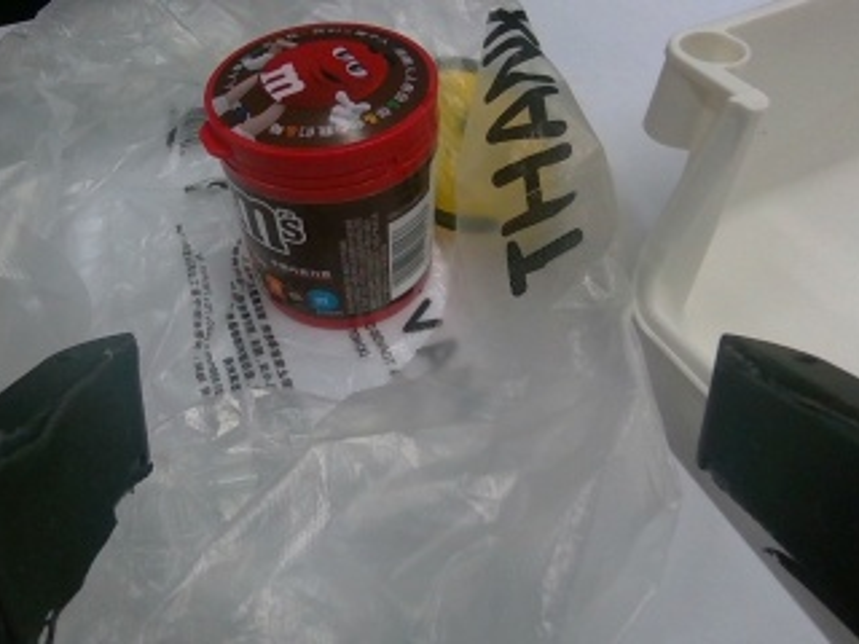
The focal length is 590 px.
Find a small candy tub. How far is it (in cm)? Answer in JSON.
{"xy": [328, 170], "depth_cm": 14.4}
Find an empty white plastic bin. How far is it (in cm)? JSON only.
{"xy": [793, 242], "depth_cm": 20.7}
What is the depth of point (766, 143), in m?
0.194
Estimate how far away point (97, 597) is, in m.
0.122
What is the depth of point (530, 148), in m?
0.187
